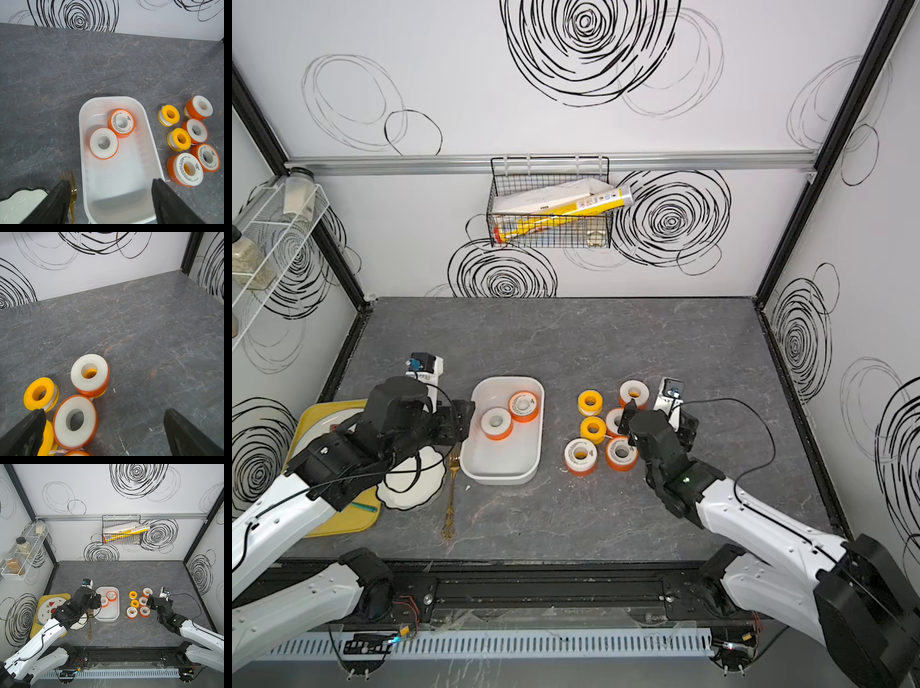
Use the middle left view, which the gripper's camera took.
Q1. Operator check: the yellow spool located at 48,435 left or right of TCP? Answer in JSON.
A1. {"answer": "left"}

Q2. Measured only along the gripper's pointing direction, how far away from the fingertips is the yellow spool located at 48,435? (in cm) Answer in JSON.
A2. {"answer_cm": 5.1}

